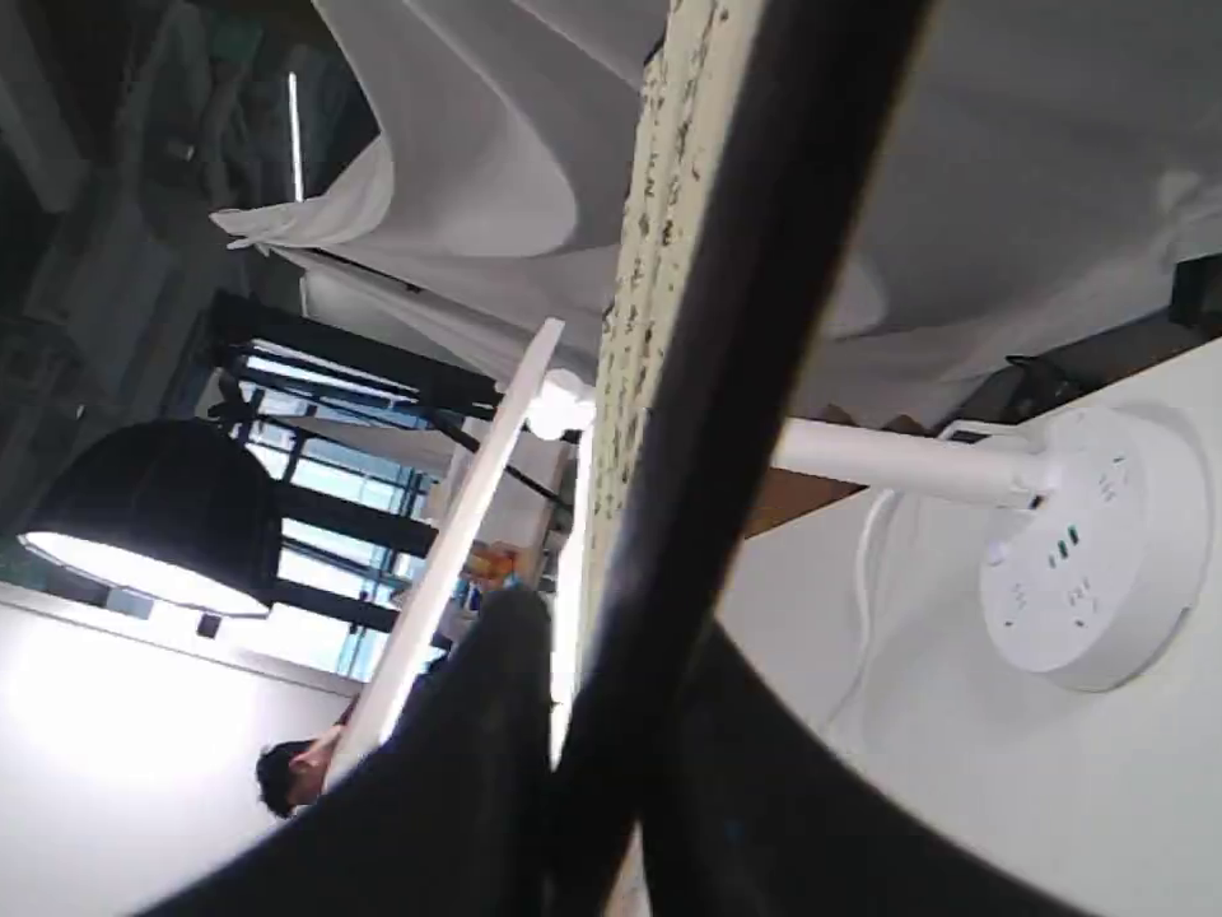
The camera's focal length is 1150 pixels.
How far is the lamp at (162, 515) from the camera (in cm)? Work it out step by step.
Physical size ≈ 53.7 cm
Edge pixels: (138, 592), (192, 421)
Size in pixels = √((192 - 138)² + (592 - 421)²) = 179 px
Depth = focal length · physical size / size in pixels = 1150 · 53.7 / 179 = 345.0 cm
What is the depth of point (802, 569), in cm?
102.5
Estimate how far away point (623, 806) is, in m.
0.092
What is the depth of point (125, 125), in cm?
573.3
